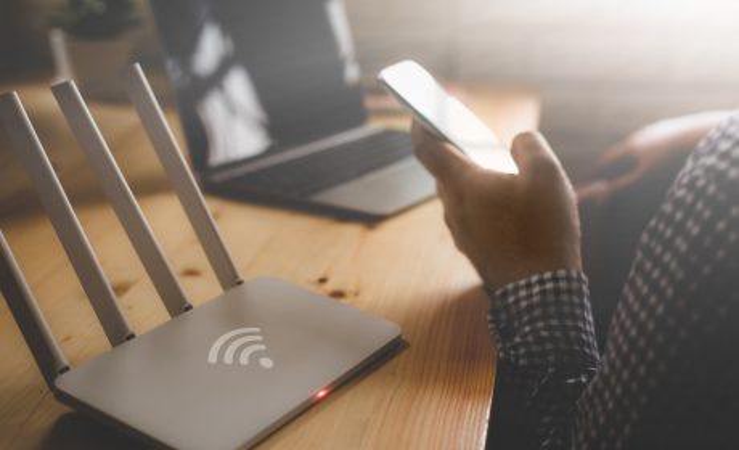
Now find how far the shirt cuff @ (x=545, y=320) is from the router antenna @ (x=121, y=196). That's roughly 29.9 centimetres.
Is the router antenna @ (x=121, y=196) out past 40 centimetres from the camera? yes
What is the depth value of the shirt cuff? Its depth is about 70.5 centimetres.
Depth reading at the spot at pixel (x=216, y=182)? That's 97.0 centimetres.
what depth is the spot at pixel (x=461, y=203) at Its depth is about 77.4 centimetres.
